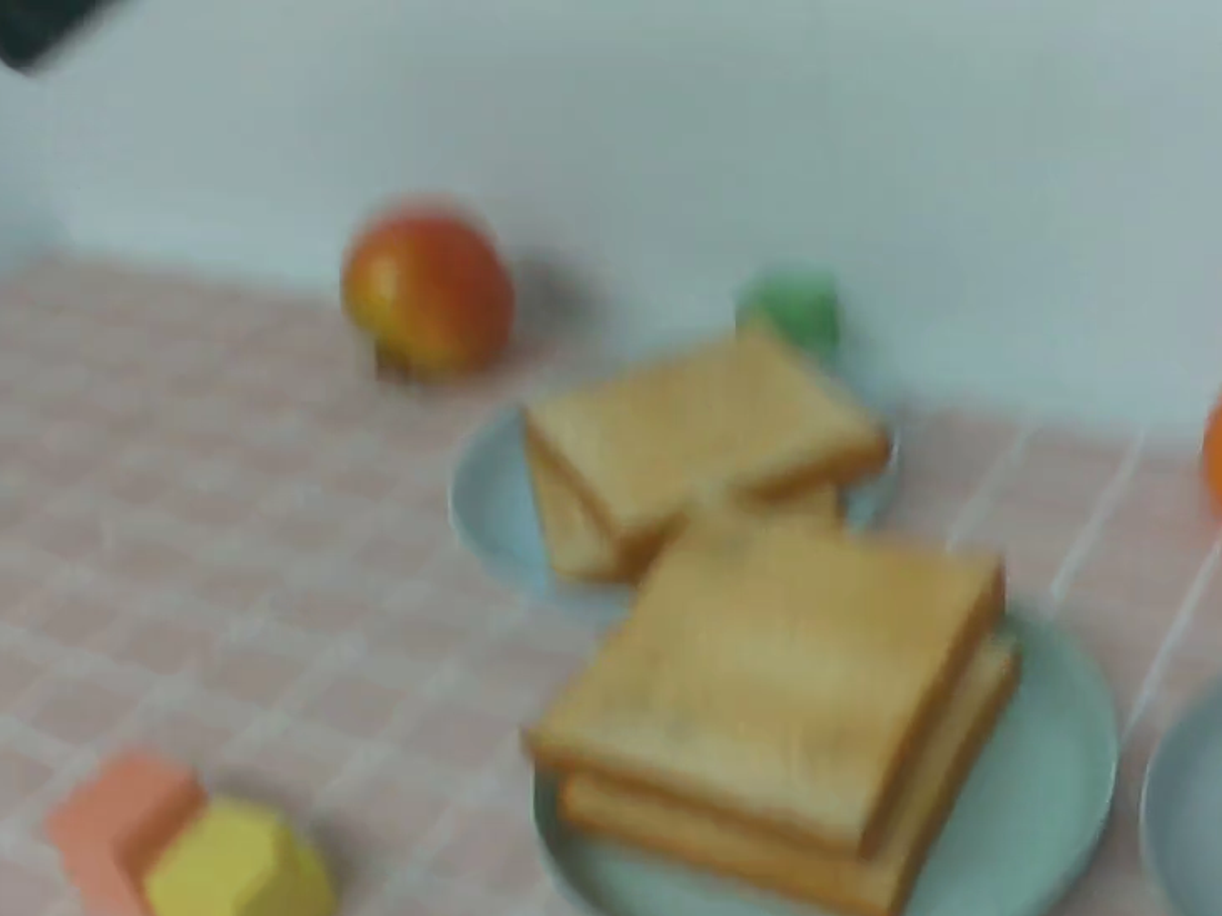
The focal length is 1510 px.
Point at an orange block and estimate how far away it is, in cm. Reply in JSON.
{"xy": [117, 821], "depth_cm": 47.5}
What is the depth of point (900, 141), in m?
0.640
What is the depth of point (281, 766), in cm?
54.5
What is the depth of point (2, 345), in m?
0.862
